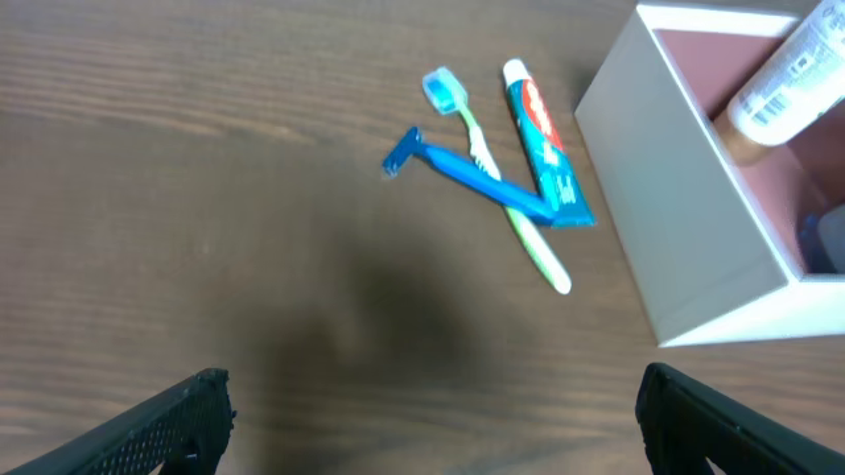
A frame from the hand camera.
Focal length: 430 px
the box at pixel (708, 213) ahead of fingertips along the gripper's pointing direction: 120 mm.
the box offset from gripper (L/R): Right: 137 mm.
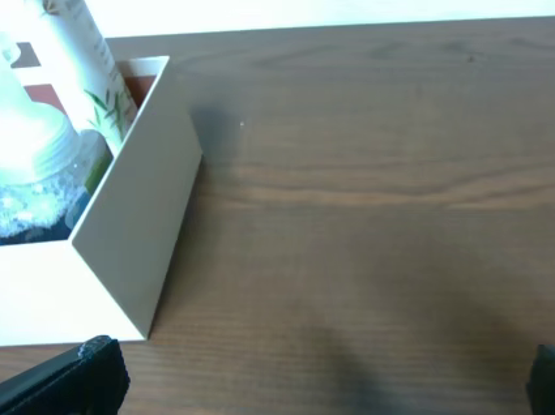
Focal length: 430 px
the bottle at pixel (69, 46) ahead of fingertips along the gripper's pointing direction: 212 mm.
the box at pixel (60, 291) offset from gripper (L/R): Left: 134 mm.
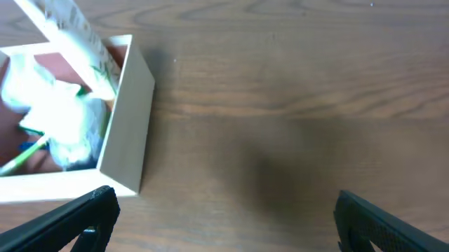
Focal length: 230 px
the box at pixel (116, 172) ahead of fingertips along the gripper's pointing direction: 121 mm.
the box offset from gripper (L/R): Left: 111 mm.
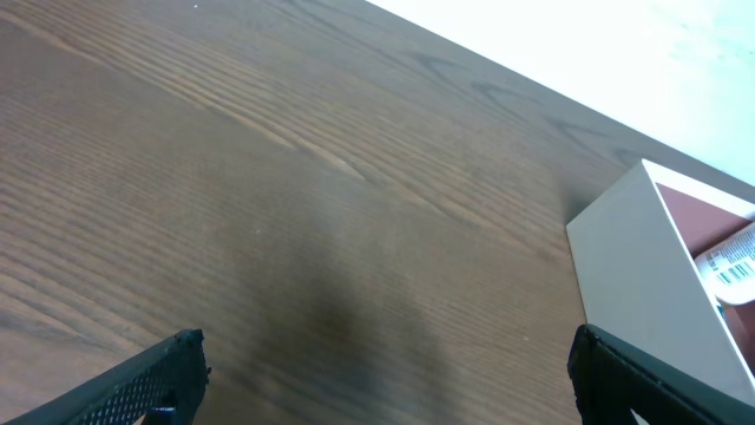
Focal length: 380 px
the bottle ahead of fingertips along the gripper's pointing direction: 197 mm.
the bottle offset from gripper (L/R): Right: 289 mm.
